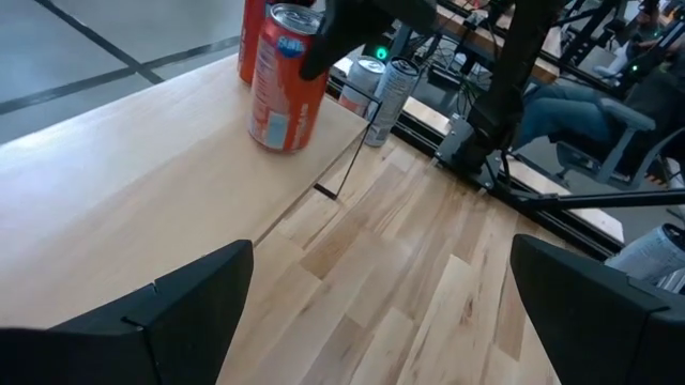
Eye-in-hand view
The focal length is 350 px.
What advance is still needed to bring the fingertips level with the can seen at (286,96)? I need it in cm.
21.2
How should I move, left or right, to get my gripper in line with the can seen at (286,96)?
left
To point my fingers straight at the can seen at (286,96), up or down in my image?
up
